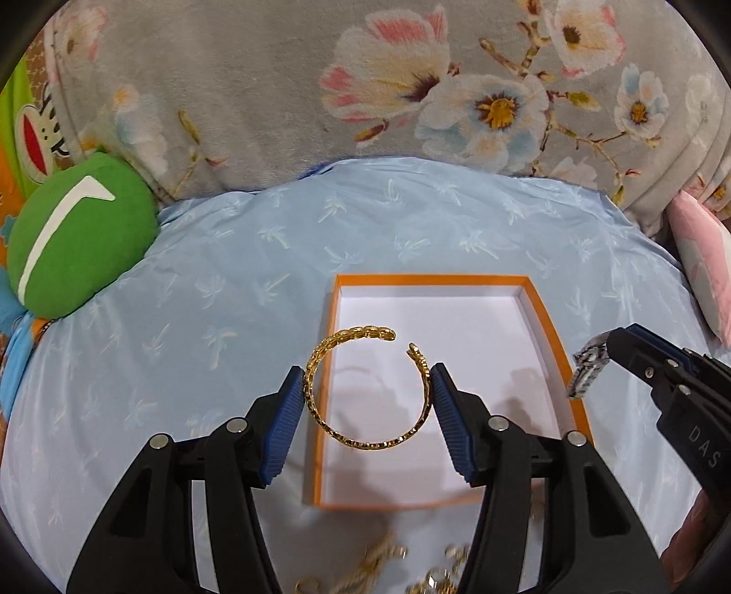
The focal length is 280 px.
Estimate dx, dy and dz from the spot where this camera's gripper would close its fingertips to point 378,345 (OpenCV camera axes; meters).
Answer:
(0.012, 0.009, 0.118)

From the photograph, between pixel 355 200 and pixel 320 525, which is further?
pixel 355 200

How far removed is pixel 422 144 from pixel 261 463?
449 mm

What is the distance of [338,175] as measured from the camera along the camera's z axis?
0.40m

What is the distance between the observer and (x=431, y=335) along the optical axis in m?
0.26

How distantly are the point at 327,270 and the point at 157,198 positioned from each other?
0.40m

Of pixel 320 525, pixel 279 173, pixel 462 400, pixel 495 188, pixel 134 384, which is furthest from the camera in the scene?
pixel 279 173

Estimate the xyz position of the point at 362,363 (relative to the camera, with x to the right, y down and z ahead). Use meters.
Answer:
(-0.002, 0.057, 0.237)

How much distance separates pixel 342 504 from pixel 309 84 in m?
0.46

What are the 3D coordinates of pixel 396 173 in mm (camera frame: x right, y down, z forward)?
(46, -180, 382)

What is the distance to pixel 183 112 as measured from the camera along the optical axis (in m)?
0.29

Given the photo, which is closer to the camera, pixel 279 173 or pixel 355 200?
pixel 355 200

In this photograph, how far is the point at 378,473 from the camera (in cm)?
17.2

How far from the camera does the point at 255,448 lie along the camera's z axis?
0.06 meters

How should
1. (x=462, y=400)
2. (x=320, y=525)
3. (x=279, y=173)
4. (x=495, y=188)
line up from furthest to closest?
1. (x=279, y=173)
2. (x=495, y=188)
3. (x=320, y=525)
4. (x=462, y=400)

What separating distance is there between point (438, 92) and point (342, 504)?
471mm

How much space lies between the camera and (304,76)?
286 millimetres

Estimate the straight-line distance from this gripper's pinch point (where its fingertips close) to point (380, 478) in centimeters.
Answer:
10.1

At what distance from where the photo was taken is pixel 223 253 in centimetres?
32.8

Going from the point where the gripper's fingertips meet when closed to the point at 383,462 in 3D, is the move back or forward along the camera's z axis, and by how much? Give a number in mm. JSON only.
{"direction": "forward", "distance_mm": 47}

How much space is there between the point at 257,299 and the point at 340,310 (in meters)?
0.09

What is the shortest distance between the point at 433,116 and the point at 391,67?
99mm

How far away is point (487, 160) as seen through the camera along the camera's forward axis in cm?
39.6

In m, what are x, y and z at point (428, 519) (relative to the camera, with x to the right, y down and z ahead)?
(0.043, 0.152, 0.144)

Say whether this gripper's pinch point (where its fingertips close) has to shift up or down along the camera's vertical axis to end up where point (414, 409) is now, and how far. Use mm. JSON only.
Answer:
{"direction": "down", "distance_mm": 54}

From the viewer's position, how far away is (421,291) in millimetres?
283
